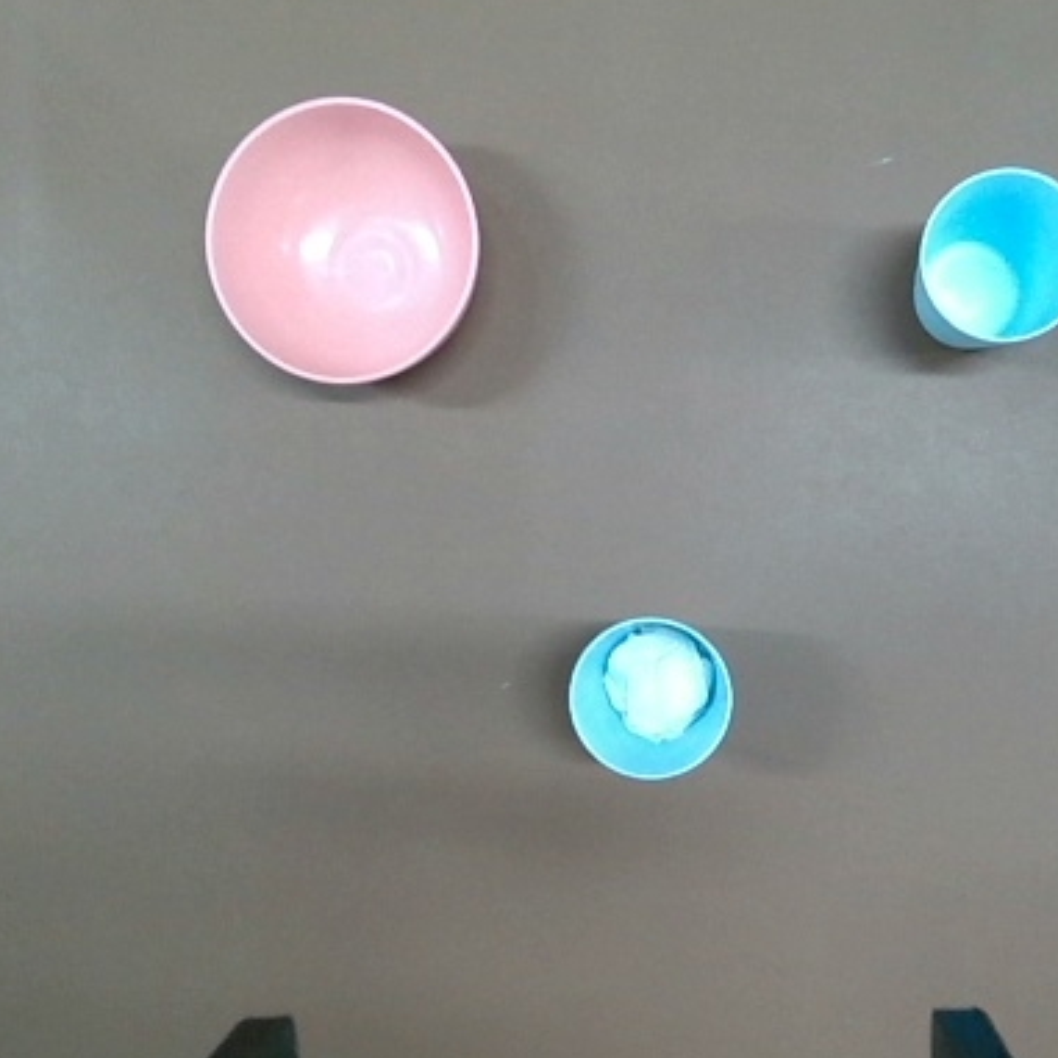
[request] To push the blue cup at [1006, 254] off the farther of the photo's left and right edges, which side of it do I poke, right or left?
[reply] right
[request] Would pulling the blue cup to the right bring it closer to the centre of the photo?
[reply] no
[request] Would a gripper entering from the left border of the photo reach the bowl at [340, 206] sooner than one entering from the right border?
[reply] yes
